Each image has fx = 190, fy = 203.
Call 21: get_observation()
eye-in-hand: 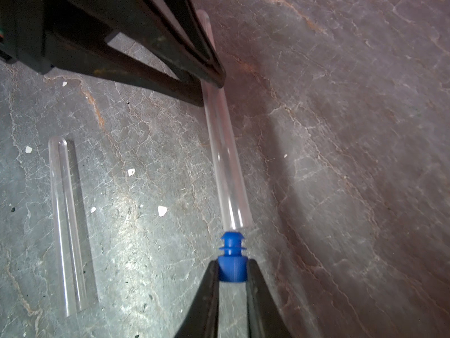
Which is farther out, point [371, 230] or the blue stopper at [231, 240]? Depth comparison of point [371, 230] and the blue stopper at [231, 240]: the farther is point [371, 230].
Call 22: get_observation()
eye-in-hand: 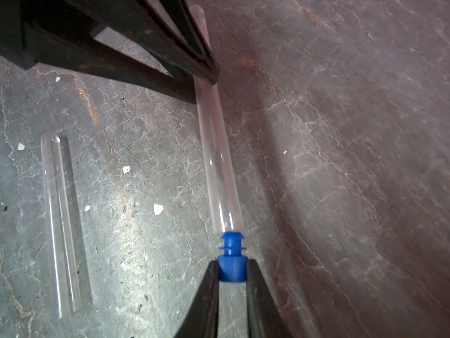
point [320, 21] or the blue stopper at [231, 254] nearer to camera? Between point [320, 21] and the blue stopper at [231, 254], the one that comes first in depth is the blue stopper at [231, 254].
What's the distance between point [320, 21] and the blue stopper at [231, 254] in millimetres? In the real scene, point [320, 21] and the blue stopper at [231, 254] are separated by 261 millimeters, point to point.
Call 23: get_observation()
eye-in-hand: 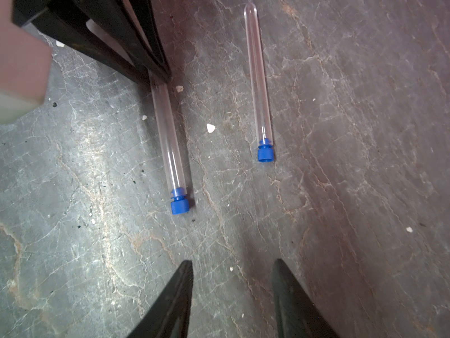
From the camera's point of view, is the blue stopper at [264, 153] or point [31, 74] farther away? Seen from the camera, of point [31, 74] and the blue stopper at [264, 153] the further one is the blue stopper at [264, 153].
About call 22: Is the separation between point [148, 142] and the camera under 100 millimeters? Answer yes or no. No.
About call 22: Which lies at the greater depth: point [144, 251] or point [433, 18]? As for point [144, 251] and point [433, 18], the farther away is point [433, 18].
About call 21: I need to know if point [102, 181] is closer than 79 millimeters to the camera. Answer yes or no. No.
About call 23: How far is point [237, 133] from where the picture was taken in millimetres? The distance from the camera to point [237, 133] is 194 millimeters.
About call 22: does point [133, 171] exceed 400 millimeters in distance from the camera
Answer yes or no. No.
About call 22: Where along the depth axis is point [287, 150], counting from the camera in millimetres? From the look of it, point [287, 150] is 172 millimeters from the camera.
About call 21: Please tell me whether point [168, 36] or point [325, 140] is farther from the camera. Comparing point [325, 140] and point [168, 36], the more distant object is point [325, 140].
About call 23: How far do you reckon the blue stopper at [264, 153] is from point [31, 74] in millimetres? From the blue stopper at [264, 153] to point [31, 74] it is 157 millimeters.
